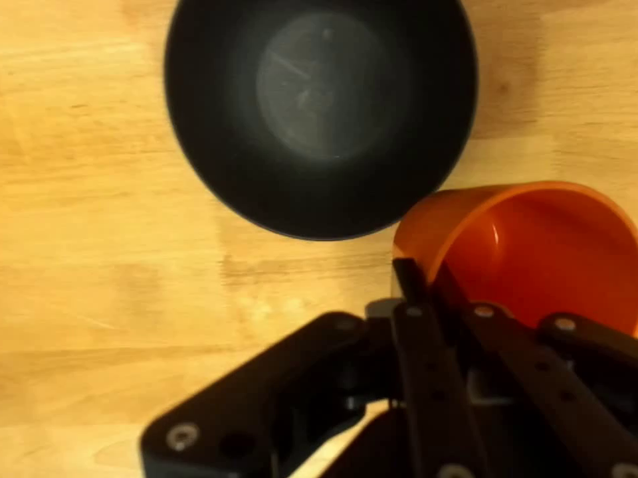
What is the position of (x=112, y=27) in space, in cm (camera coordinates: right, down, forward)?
(-13.5, -13.9, 32.6)

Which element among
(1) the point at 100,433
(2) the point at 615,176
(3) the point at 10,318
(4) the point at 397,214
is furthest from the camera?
(1) the point at 100,433

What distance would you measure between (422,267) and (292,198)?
17.5 centimetres

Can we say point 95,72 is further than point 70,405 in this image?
No

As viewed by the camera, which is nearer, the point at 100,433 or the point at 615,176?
the point at 615,176

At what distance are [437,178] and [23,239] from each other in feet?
1.030

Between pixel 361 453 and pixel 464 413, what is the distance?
19 millimetres

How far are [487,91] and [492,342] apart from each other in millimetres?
255

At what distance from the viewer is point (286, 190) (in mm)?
325

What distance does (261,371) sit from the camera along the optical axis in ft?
0.335

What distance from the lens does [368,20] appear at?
309 millimetres

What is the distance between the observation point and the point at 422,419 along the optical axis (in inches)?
3.15

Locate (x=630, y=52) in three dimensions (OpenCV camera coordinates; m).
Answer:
(0.200, -0.120, 0.308)

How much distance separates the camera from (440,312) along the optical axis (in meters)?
0.138

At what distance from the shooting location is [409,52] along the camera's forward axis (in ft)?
1.008

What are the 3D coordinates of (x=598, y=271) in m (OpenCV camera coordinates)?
(0.106, 0.012, 0.182)

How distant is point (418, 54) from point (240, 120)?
12.1cm

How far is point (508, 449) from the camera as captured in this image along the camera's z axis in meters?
0.083

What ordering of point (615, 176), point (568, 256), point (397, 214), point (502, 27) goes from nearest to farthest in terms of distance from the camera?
point (568, 256) → point (397, 214) → point (502, 27) → point (615, 176)

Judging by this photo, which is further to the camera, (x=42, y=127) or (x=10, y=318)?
(x=10, y=318)

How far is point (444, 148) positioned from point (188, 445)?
239mm

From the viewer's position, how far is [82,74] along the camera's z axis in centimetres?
33.7

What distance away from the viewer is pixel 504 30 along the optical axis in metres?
0.310
